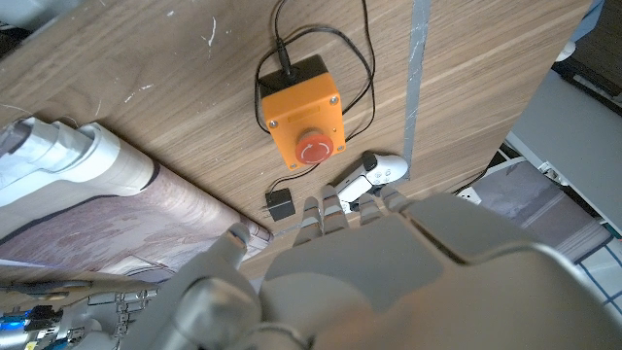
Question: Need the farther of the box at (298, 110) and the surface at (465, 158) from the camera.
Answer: the surface at (465, 158)

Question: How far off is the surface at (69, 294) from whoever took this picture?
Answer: 492 mm

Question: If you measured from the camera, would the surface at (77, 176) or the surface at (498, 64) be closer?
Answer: the surface at (77, 176)

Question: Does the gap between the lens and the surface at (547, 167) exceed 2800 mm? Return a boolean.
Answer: false

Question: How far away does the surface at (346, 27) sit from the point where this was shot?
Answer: 210 mm

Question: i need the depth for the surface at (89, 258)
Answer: 377 mm

